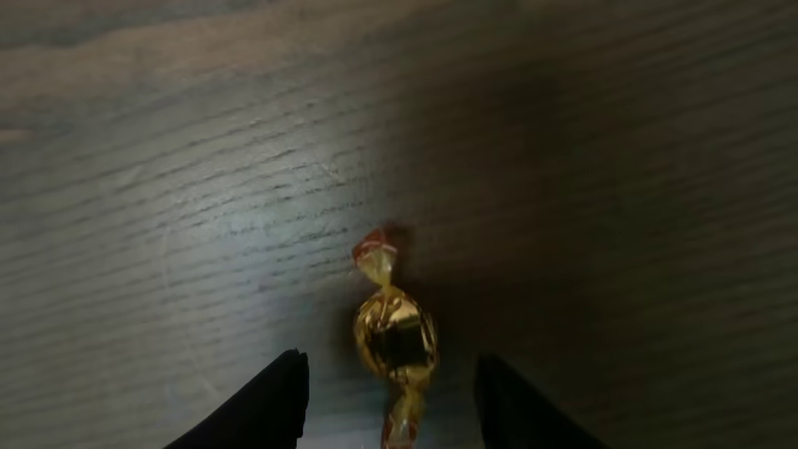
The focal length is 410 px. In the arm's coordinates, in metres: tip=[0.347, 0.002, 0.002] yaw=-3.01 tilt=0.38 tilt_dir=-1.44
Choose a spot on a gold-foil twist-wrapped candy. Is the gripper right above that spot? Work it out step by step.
Gold-foil twist-wrapped candy: at (393, 336)
Going straight down, the gripper lands at: (398, 353)
Error right in the image ≈ -0.001 m
Error up in the image ≈ 0.005 m
Image right, in the arm's axes = (cos(yaw), sin(yaw)) = (cos(-3.01), sin(-3.01)) = (-0.991, -0.131)
Image up, in the arm's axes = (-sin(yaw), cos(yaw)) = (0.131, -0.991)
Move = error right × image right + error up × image up = -0.001 × (-0.991, -0.131) + 0.005 × (0.131, -0.991) = (0.002, -0.005) m
New position = tip + move = (0.347, 0.002) + (0.002, -0.005) = (0.349, -0.003) m
Length of the move = √(0.002² + (-0.005)²) = 0.005 m
Lined up (within 0.02 m)? 0.005 < 0.02, so yes
